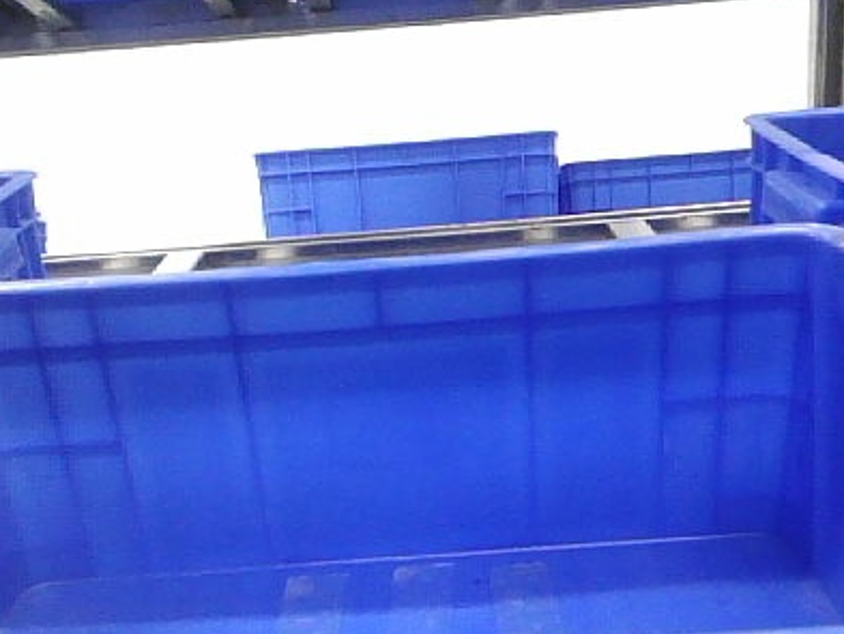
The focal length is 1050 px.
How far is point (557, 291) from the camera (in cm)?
49.4
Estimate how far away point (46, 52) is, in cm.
203.3
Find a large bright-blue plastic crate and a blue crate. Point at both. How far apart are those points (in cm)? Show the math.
Large bright-blue plastic crate: pixel (97, 553), depth ≈ 54.9 cm
Blue crate: pixel (495, 177), depth ≈ 151.7 cm
Gap in the image plane ≈ 53.4 cm
Depth gap = 151.7 - 54.9 = 96.8 cm
Straight-line distance = √(gap in the image plane² + depth gap²) = √(53.4² + 96.8²) = 110.6 cm
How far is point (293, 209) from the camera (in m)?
1.517
